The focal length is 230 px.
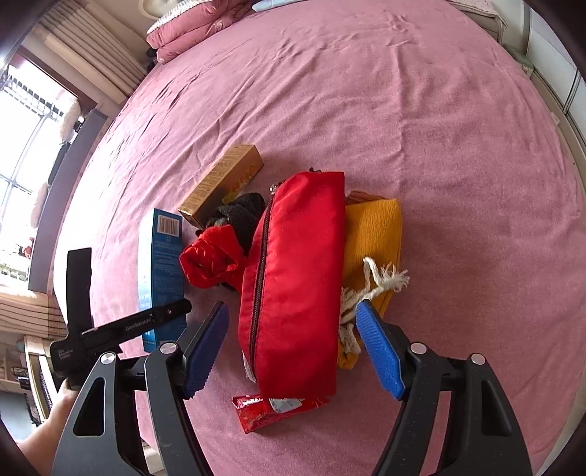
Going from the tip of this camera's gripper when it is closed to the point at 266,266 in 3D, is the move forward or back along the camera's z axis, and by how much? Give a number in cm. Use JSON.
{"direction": "forward", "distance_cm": 5.1}

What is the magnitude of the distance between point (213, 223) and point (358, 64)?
0.36 metres

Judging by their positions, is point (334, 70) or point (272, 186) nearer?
point (272, 186)

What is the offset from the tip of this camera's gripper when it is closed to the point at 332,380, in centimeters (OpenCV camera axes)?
(2.7, 5.7, 0.6)

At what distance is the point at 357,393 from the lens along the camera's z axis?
6.71 inches

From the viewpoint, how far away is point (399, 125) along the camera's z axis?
0.759 feet

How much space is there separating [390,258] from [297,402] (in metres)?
0.15

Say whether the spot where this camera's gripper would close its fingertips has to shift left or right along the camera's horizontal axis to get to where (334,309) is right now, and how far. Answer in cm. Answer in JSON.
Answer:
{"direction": "right", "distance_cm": 2.6}

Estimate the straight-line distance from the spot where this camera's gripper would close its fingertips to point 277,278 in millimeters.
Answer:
40

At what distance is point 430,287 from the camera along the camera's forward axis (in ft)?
0.58

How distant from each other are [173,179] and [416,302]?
42.5 cm

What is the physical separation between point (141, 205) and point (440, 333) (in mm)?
530

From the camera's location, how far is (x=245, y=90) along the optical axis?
376mm

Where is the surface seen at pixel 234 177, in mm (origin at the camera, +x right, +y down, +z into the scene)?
(-70, -85, 262)

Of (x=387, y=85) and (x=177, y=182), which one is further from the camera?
(x=177, y=182)

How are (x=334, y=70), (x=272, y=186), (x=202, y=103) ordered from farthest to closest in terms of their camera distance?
1. (x=202, y=103)
2. (x=334, y=70)
3. (x=272, y=186)

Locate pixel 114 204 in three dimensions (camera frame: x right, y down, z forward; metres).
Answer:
(-0.487, -0.116, 0.468)

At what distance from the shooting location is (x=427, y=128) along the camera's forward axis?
217 millimetres

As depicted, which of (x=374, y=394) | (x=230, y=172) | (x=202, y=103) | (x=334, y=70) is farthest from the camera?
(x=202, y=103)

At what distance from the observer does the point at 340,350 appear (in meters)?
0.14

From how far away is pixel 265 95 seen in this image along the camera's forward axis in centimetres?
34.5

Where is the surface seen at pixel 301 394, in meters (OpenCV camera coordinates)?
(0.007, 0.107, 0.137)

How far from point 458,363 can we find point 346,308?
3.39 inches

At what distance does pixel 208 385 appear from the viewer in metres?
0.23

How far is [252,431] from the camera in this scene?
190mm

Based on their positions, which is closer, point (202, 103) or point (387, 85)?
point (387, 85)

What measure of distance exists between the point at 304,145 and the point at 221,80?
394 mm
